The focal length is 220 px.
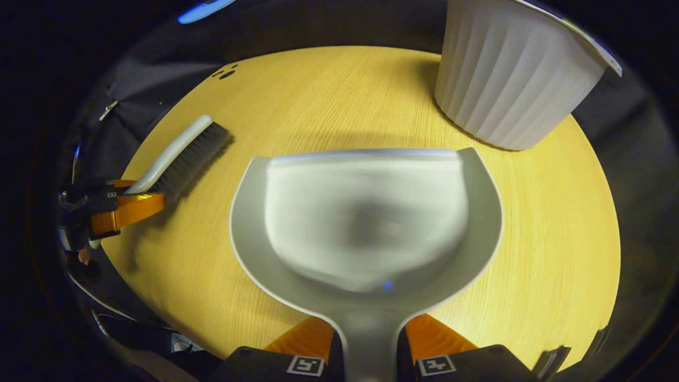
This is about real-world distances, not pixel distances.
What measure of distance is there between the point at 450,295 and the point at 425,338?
3.6 centimetres

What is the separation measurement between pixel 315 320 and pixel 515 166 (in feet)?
1.029

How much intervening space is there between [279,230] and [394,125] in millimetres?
210

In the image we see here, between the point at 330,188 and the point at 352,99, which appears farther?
the point at 352,99

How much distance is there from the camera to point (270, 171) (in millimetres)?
207

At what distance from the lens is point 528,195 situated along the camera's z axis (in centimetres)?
19.3

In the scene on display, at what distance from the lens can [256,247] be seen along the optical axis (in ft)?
0.517

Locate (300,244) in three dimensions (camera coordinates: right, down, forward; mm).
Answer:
(-35, 52, 178)

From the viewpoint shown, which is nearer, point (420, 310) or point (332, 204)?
point (420, 310)

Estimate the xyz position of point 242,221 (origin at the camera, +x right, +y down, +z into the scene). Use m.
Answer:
(-0.082, 0.027, 0.162)

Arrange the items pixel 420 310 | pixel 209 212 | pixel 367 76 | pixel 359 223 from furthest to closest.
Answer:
pixel 367 76
pixel 209 212
pixel 359 223
pixel 420 310

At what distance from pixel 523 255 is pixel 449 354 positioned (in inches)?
7.71

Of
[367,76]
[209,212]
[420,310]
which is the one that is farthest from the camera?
[367,76]

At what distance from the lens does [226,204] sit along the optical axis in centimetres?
25.0

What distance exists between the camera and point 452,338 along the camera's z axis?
2.77 inches

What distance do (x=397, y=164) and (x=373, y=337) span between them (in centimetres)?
16.0

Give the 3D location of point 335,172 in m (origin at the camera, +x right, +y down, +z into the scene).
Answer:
(-0.004, -0.020, 0.195)

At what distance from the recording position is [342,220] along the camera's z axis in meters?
0.182

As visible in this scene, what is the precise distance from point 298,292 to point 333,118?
25.8cm

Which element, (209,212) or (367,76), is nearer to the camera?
(209,212)

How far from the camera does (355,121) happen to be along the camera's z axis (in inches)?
11.08

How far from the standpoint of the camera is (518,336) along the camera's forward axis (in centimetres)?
10.8

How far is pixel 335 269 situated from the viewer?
0.163 m
